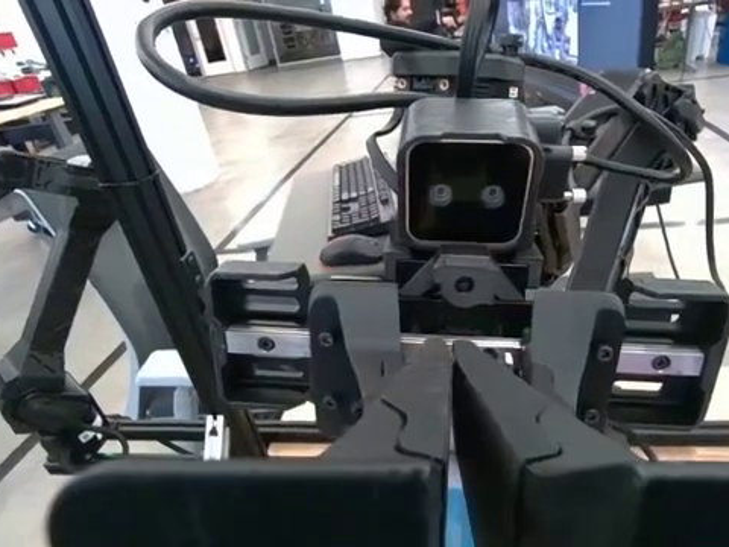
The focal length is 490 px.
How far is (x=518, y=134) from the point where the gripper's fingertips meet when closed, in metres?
0.093

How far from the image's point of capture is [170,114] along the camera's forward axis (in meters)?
3.771

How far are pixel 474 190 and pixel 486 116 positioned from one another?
0.090ft

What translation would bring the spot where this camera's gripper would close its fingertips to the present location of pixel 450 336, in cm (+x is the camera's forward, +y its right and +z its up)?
(7.1, 1.2, -0.4)

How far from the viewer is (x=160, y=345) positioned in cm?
124.8

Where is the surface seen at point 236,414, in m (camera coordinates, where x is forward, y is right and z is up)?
(0.566, -0.143, -0.158)

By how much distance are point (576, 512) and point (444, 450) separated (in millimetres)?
20

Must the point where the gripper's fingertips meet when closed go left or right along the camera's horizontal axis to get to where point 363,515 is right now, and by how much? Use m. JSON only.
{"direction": "left", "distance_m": 0.019}

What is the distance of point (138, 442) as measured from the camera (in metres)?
0.672

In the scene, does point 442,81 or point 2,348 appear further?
point 2,348

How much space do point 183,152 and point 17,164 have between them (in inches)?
142.29

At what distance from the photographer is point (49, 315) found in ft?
1.975

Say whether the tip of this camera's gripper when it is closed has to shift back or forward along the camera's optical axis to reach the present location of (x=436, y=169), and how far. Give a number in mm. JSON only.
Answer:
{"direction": "forward", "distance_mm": 65}

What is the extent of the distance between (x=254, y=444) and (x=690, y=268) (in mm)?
2317

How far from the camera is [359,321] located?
0.160m

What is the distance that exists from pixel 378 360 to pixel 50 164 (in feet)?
1.783

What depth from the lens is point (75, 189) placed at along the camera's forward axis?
0.560 m

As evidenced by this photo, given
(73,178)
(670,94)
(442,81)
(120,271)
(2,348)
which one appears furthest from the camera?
(2,348)

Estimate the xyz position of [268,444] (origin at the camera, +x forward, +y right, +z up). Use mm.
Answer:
(619, -118, -211)

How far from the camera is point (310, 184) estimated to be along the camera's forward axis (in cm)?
123.4

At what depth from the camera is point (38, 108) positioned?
11.190 feet

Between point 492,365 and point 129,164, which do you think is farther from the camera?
point 129,164

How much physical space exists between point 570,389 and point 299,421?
51.1 centimetres

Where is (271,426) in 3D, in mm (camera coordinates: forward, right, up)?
(631, -116, -192)

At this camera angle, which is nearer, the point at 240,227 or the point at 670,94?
the point at 670,94

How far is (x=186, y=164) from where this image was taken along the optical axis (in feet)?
12.956

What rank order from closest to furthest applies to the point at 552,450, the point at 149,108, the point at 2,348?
the point at 552,450, the point at 2,348, the point at 149,108
